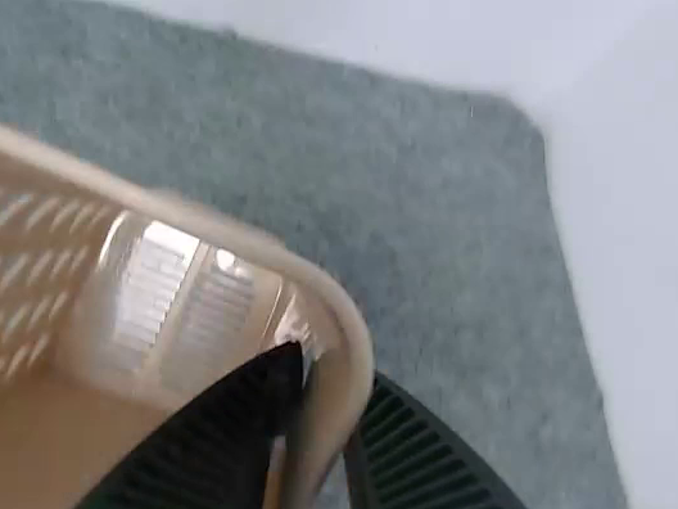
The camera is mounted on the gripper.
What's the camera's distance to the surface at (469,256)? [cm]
Around 51.9 cm.
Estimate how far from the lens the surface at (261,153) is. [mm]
Around 474 mm.
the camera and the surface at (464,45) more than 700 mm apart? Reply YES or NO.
NO.
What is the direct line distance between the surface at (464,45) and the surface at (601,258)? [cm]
Around 23.2 cm.
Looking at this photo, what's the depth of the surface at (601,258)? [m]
Around 0.524 m.
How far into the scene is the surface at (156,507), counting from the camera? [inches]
Around 3.3 in.
